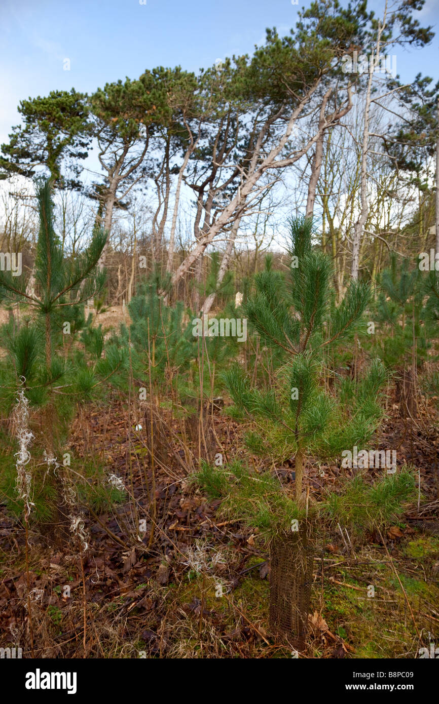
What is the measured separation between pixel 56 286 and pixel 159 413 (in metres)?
1.42

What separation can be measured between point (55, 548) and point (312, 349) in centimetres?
250

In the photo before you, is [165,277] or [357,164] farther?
[357,164]

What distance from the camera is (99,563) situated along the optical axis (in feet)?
9.81

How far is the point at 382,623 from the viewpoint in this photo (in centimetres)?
232

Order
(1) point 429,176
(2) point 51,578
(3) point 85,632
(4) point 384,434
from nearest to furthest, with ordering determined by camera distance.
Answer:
(3) point 85,632
(2) point 51,578
(4) point 384,434
(1) point 429,176

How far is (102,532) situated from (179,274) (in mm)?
5696

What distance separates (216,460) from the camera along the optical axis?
3.51 m

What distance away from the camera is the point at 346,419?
7.66 ft

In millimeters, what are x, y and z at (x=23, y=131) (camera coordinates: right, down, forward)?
(-6015, -6778, 12797)

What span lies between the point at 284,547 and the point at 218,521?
1.37m

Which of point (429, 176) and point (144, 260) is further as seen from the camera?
point (429, 176)

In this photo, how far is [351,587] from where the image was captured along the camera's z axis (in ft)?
8.43

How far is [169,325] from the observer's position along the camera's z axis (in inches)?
179

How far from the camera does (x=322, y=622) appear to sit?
2289 mm

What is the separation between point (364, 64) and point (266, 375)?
9200mm

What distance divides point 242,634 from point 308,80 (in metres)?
13.0

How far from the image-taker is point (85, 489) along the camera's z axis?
3104 millimetres

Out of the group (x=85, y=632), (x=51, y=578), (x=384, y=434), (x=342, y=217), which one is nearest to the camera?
(x=85, y=632)

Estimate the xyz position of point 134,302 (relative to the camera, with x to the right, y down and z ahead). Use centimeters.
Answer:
(-104, -61, 506)

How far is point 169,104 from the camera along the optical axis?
13.8m

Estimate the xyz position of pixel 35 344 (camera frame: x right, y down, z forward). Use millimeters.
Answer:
(-1095, -47, 2484)

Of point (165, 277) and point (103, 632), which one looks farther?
point (165, 277)
